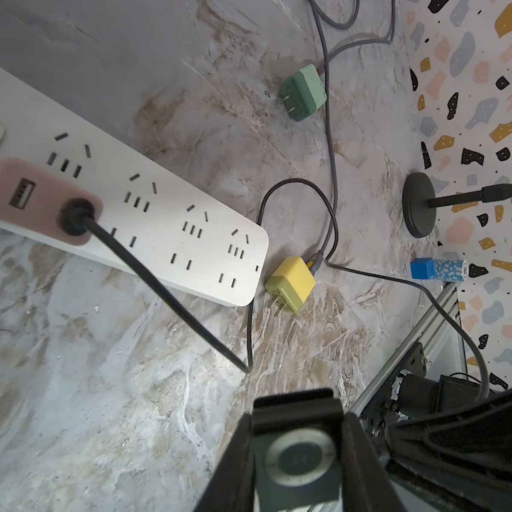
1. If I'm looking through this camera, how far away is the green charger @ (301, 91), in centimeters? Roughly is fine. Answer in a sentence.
The green charger @ (301, 91) is at a depth of 31 centimeters.
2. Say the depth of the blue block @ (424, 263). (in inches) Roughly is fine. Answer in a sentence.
The distance from the camera to the blue block @ (424, 263) is 21 inches.
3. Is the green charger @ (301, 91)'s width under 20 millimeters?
no
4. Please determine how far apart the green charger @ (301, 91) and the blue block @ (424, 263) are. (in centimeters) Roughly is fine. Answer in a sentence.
In the real scene, the green charger @ (301, 91) and the blue block @ (424, 263) are separated by 37 centimeters, point to point.
